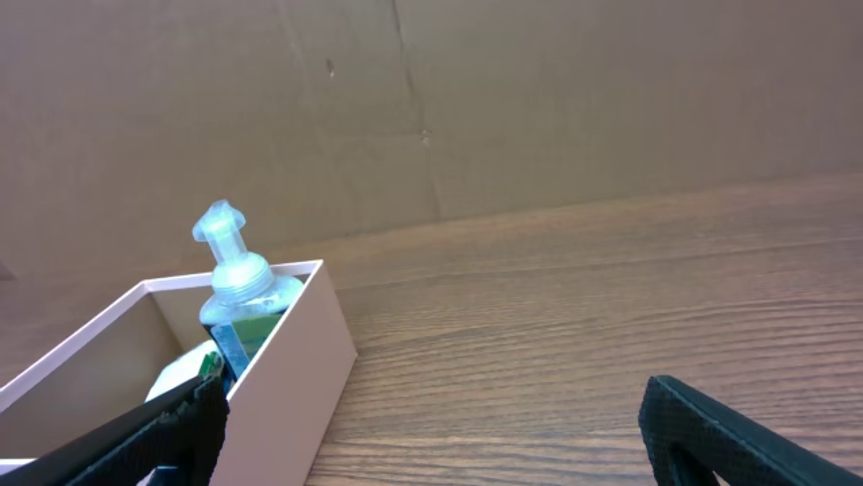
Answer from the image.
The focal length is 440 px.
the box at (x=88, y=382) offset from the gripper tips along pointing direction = 19.5 cm
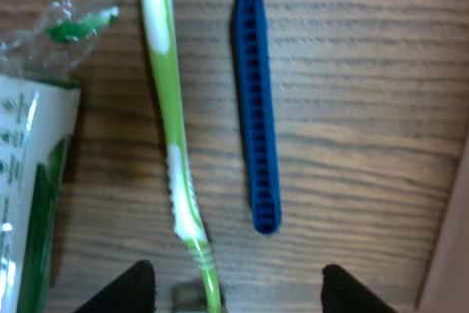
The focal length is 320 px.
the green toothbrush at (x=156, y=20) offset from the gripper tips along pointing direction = 4.6 cm
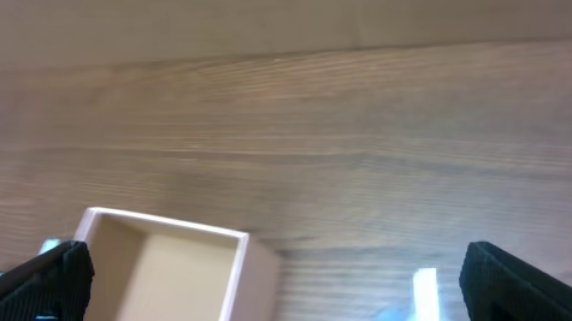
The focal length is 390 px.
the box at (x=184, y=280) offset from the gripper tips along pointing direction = 25.7 cm
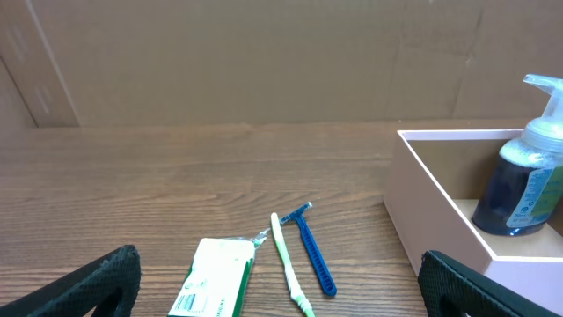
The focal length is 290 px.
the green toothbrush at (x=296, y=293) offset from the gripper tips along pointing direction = 10.7 cm
